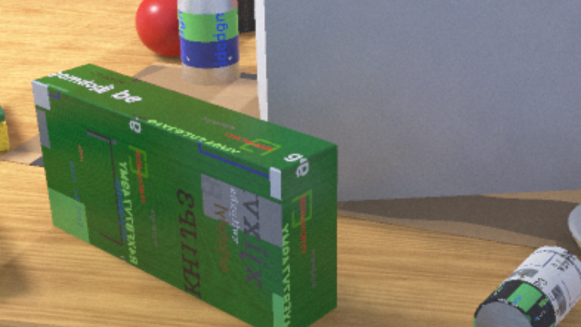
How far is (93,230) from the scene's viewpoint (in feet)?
1.743

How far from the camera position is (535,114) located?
1.862 feet

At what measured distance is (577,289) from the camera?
1.469 ft

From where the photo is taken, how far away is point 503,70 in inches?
21.81

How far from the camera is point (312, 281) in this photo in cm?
45.1

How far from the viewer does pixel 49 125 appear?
20.69 inches

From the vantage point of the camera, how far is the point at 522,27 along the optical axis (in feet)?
1.783

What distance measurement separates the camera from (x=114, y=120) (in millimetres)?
481
